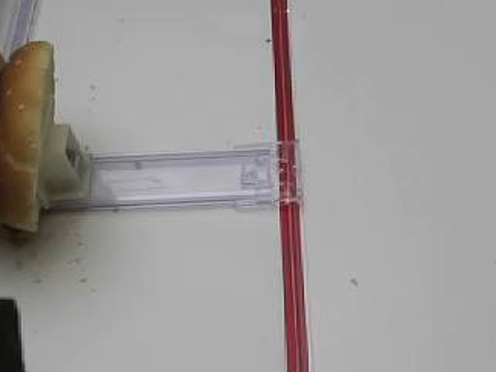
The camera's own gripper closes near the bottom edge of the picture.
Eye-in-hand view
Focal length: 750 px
### How far to the side of the end effector does the red strip near (295, 320) lie (centimetres)?
The off-center distance of the red strip near (295, 320) from the gripper centerline is 0.5 centimetres to the right.

### How far in the gripper's pointing direction does the red strip near (295, 320) lie beyond the fingertips (centimetres)?
Along the gripper's pointing direction, the red strip near (295, 320) lies ahead of the fingertips by 20.5 centimetres.

